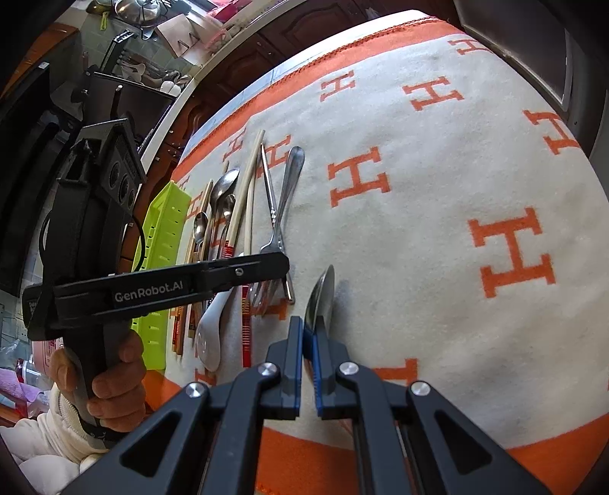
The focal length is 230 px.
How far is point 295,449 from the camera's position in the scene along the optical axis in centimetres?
12.3

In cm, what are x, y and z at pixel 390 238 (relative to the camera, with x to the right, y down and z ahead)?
(5.1, -1.4, 13.3)

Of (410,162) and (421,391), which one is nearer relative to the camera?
(421,391)

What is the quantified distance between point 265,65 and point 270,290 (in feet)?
3.140

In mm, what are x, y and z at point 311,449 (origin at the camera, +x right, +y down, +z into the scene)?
(4, 124, 117)

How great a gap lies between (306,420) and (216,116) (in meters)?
0.615

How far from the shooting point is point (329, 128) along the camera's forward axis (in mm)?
195

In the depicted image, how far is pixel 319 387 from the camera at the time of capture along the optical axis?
0.073 metres

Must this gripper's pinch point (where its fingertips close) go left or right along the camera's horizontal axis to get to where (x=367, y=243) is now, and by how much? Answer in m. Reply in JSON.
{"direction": "right", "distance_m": 0.037}

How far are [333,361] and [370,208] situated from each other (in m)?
0.101

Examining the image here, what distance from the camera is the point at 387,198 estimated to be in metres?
0.141

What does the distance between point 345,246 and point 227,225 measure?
144 mm

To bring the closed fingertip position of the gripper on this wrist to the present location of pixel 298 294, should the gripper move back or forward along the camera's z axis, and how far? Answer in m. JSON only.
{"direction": "forward", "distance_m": 0.032}

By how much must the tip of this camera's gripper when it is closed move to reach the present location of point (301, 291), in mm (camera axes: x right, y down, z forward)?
(-4, -17, 32)

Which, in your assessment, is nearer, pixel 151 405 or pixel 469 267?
pixel 469 267

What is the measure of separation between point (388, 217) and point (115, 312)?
6.02 inches

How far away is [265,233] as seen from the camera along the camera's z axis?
20.2 centimetres

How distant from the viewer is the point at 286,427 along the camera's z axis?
0.436 feet

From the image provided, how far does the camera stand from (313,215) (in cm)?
17.4

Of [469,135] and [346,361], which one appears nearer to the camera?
[346,361]

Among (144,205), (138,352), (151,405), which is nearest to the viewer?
(138,352)

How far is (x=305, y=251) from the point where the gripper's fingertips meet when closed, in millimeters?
59

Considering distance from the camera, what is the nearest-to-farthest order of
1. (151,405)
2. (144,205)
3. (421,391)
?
(421,391) → (151,405) → (144,205)

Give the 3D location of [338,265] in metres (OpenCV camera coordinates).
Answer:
(0.021, 0.002, 0.149)

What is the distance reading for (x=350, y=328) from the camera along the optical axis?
13.2cm

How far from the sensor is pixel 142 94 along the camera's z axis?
601 mm

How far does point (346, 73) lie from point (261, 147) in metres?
0.142
